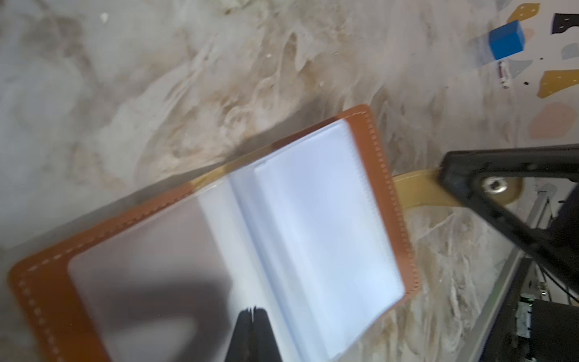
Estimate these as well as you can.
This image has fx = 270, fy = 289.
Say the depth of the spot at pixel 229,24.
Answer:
about 12.4 cm
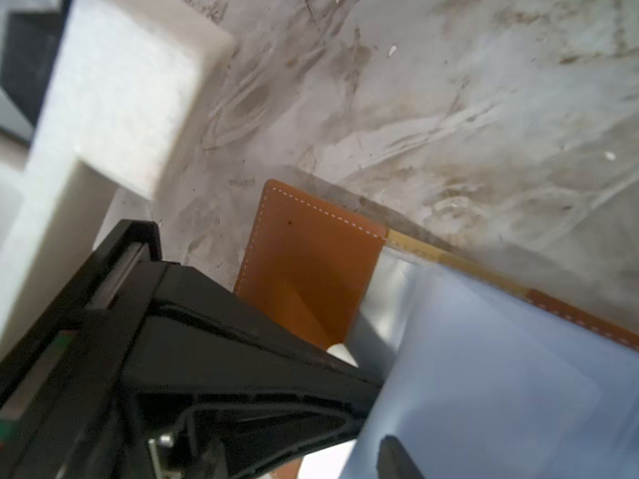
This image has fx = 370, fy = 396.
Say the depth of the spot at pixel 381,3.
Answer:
about 14.3 cm
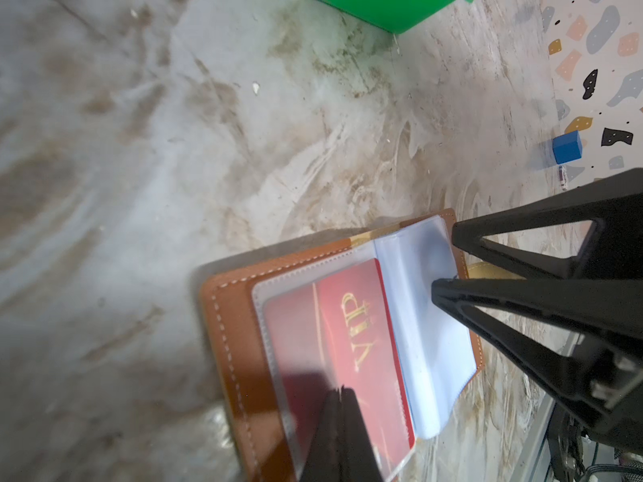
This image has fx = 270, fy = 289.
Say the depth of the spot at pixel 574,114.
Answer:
about 49.4 cm
